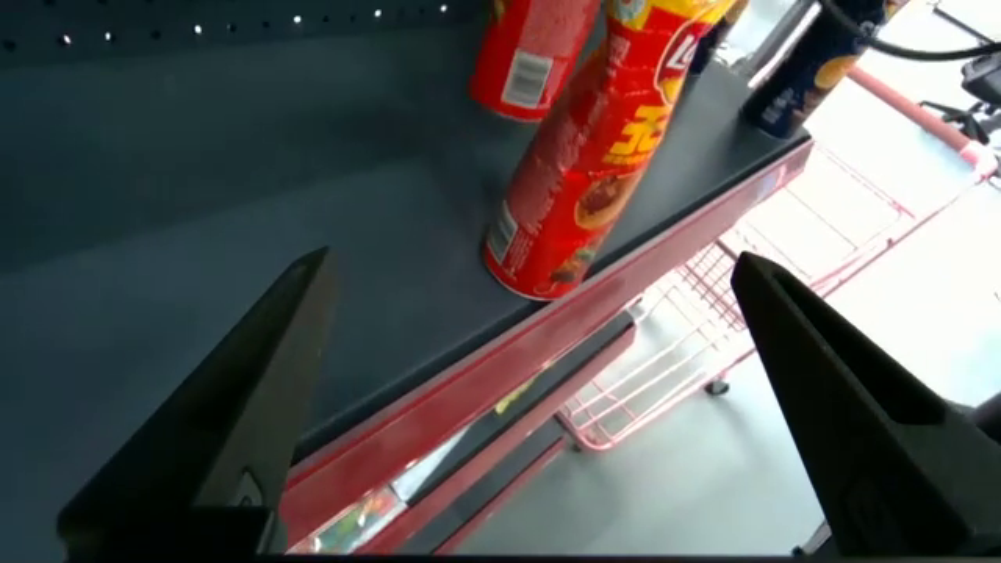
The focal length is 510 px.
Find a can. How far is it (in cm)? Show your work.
Position in the image: (582, 166)
Endpoints: (553, 108), (649, 160)
Apparent size = sqrt((649 - 553)**2 + (160 - 108)**2) = 109 px
True size ~ 5.3 cm
Depth = focal length * true size / apparent size = 510 * 5.3 / 109 = 24.8 cm
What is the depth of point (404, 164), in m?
0.341
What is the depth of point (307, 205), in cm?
29.4
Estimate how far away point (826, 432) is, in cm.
9.1
